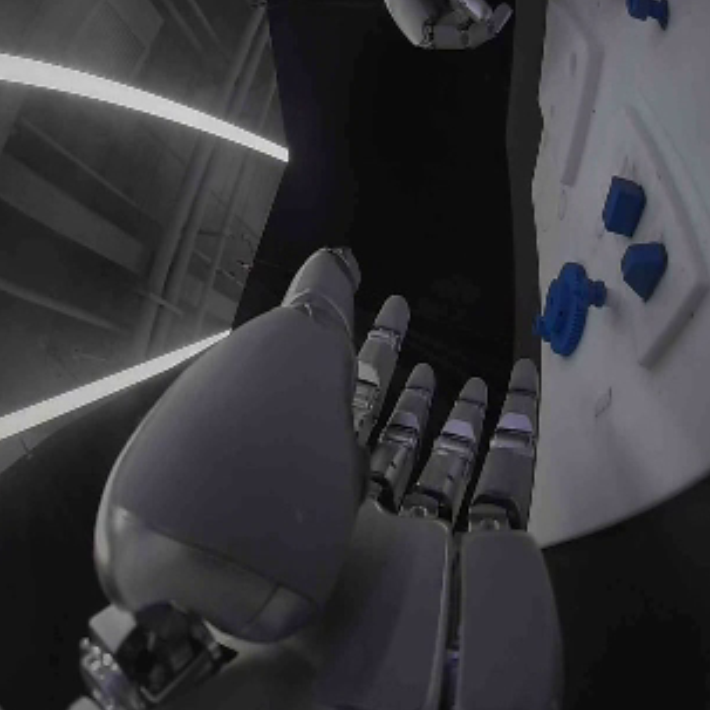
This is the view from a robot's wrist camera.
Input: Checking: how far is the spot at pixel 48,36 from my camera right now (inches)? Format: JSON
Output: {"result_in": 36.7}
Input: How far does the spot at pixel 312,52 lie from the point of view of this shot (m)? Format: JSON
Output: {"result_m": 1.191}
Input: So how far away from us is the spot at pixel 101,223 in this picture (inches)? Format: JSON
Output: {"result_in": 63.5}
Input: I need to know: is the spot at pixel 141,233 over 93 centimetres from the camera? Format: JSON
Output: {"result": true}
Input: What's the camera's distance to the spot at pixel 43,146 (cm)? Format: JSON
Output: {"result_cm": 112.8}
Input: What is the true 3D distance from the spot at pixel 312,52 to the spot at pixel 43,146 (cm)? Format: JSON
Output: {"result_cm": 174.3}
